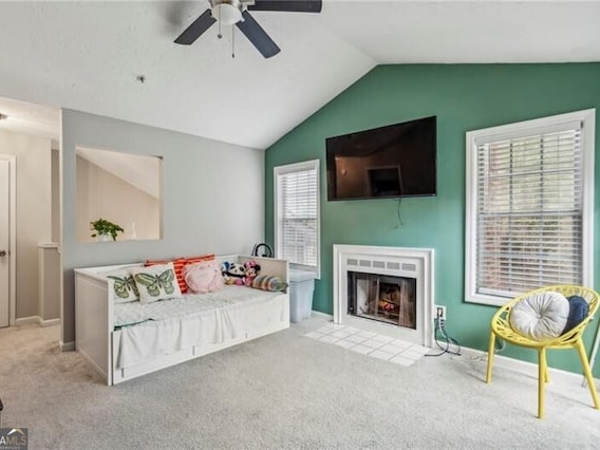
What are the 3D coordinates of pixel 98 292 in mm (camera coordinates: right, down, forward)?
(-1612, 537, 2787)

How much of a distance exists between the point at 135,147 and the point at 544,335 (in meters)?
4.04

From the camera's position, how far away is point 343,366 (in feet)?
9.74

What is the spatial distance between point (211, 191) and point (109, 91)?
164 cm

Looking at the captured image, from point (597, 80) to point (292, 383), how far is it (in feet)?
10.3

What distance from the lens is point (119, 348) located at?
8.66ft

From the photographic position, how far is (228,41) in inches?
115

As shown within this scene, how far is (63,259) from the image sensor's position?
330 cm

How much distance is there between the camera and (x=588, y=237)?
2524 millimetres

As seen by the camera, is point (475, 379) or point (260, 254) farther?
point (260, 254)

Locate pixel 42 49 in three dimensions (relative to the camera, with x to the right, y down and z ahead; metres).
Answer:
(-1.91, -1.31, 2.59)

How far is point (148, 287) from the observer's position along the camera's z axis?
10.8ft

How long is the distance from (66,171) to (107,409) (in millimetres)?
2187

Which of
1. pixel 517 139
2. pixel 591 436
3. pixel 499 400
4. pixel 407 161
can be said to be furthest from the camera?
pixel 407 161

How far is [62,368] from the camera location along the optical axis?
2.93 meters

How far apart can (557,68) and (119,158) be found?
5005 mm

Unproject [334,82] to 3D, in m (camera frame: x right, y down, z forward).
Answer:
(0.39, -1.60, 3.92)

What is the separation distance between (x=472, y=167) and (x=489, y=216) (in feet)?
1.49

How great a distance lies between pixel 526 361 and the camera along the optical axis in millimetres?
2823

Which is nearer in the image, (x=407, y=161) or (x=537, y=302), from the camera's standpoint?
(x=537, y=302)

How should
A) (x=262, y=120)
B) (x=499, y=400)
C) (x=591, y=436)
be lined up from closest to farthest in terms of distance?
(x=591, y=436) → (x=499, y=400) → (x=262, y=120)

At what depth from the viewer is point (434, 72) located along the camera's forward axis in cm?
337

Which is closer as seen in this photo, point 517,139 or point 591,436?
point 591,436
